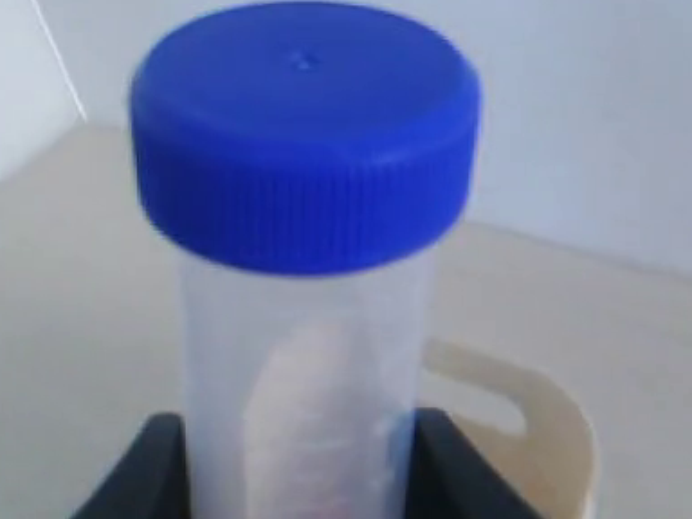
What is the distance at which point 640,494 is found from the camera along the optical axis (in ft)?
1.760

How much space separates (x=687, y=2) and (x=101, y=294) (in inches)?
19.43

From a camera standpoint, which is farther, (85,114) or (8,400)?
(85,114)

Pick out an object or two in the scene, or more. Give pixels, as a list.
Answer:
- blue cap (307,136)

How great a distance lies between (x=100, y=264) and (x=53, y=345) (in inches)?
3.92

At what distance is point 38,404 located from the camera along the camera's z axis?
657 millimetres

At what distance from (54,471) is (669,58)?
0.479 meters

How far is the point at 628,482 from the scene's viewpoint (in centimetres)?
54.4

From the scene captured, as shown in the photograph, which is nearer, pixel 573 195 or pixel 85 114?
pixel 573 195

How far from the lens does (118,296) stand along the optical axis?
2.429ft

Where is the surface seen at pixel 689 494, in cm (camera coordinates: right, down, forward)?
(19.7, 13.5, 53.2)

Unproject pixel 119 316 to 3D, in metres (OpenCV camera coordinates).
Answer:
(-0.186, 0.047, 0.721)

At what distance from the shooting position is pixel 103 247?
799mm

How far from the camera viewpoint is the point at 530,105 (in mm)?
627

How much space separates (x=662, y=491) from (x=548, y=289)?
0.604 feet

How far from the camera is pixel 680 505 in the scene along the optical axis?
20.78 inches

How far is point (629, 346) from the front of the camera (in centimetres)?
62.4
